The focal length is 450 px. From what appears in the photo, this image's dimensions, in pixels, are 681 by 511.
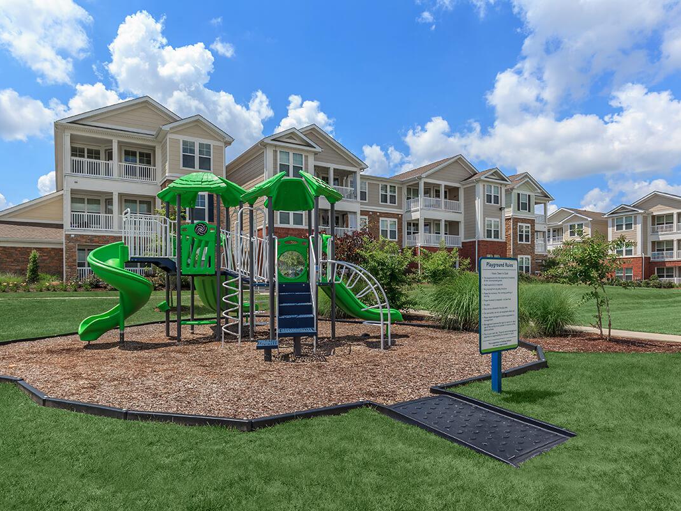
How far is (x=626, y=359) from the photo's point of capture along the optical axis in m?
7.56

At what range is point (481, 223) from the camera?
125ft

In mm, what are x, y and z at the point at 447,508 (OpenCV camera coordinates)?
(691, 1639, 2909)

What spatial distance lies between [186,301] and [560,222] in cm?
4788

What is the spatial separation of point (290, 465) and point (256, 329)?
8442mm

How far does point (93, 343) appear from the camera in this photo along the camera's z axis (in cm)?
955

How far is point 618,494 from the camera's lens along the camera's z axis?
3126mm

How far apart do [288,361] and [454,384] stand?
2872 millimetres

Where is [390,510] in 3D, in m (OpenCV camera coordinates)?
(0.32, 1.64, 2.89)

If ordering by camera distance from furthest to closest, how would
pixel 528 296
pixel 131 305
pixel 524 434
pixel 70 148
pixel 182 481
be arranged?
pixel 70 148 > pixel 528 296 > pixel 131 305 > pixel 524 434 > pixel 182 481

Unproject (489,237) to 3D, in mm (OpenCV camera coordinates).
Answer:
(12774, -1569, 38610)

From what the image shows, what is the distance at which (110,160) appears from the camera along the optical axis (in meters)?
28.3

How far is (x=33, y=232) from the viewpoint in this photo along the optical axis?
27.0 metres

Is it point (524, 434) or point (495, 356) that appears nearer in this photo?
point (524, 434)

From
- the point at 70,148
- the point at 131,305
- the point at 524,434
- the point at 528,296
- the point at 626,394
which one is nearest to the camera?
the point at 524,434

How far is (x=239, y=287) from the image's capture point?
947 cm

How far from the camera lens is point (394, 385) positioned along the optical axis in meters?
5.97

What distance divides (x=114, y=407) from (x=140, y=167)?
26.2 meters

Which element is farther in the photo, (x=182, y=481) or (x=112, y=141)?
(x=112, y=141)

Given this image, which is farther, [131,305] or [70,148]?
[70,148]

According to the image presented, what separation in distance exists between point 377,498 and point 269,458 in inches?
39.4

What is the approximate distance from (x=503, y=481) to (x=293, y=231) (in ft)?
84.4

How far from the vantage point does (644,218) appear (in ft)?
154
